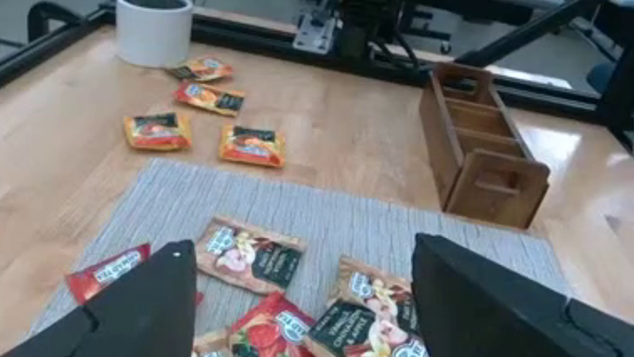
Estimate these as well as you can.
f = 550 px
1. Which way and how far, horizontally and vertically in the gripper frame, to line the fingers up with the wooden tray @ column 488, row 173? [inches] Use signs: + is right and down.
+7.5, +4.5
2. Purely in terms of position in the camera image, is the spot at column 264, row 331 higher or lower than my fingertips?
lower
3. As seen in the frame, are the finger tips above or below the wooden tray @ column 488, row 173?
below
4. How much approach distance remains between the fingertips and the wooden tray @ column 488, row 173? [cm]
32.9
